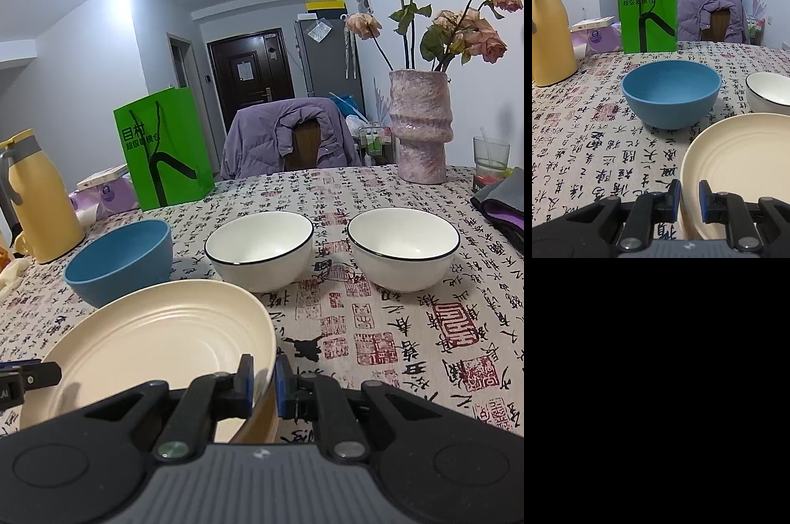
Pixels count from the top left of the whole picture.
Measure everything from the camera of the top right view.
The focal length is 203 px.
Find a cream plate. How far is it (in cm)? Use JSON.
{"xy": [772, 171], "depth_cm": 20.6}
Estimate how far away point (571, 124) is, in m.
0.33
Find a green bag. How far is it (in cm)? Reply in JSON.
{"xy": [648, 10], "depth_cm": 52.6}
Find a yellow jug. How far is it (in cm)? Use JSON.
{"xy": [547, 30], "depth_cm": 36.6}
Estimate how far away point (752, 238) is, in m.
0.06
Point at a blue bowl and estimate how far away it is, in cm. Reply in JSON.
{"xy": [671, 95], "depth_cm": 36.6}
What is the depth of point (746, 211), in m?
0.08
